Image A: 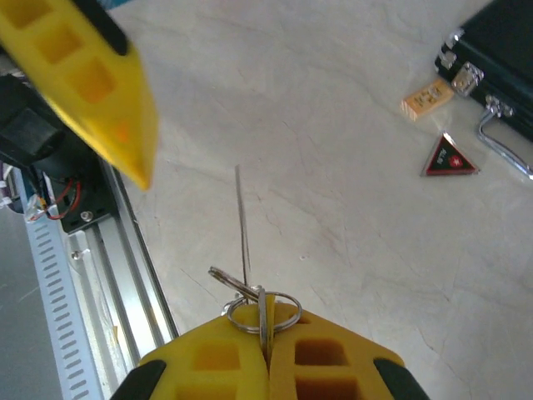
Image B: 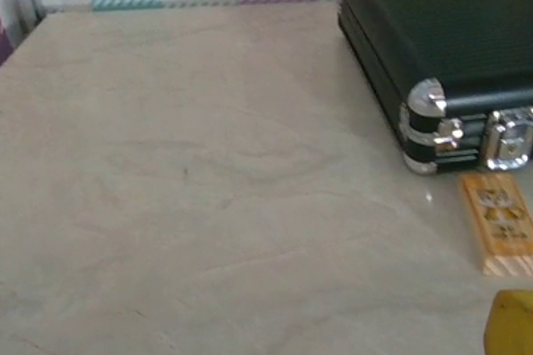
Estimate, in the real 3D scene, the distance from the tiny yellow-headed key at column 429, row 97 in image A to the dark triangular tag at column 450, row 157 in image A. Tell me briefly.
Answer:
Straight line: 8.3 cm.
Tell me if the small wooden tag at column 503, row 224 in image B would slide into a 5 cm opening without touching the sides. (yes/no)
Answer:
yes
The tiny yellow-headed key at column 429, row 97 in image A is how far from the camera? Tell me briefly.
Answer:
41.8 cm or so.
